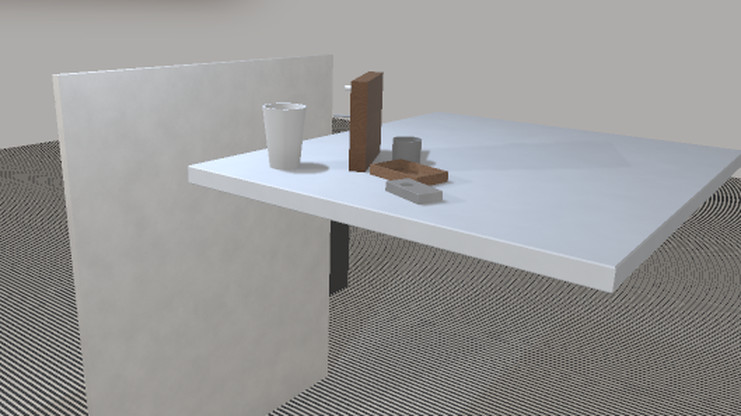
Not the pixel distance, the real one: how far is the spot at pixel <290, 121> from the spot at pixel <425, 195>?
26.2 cm

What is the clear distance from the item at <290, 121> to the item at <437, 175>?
11.5 cm

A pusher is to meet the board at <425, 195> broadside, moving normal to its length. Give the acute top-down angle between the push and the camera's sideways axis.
33 deg

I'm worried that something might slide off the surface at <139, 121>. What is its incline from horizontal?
90 deg

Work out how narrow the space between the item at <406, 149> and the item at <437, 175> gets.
2.3 cm

